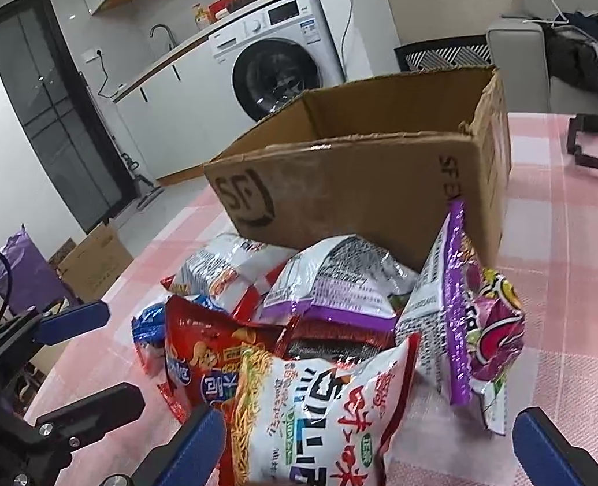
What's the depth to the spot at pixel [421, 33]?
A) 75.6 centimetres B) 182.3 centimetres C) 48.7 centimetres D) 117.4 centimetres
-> B)
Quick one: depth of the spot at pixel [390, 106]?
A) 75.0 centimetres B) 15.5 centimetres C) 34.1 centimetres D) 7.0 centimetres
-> C)
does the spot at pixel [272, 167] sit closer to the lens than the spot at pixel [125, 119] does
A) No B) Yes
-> B)
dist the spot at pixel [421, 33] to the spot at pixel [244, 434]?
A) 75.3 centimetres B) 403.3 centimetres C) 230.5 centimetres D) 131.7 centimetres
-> C)
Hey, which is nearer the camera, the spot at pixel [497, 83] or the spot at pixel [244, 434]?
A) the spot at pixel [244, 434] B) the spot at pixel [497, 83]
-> A)
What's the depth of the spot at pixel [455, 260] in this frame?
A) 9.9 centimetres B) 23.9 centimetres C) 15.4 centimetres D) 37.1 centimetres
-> C)
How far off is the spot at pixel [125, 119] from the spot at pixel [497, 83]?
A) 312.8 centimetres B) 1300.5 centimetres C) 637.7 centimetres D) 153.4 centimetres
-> A)
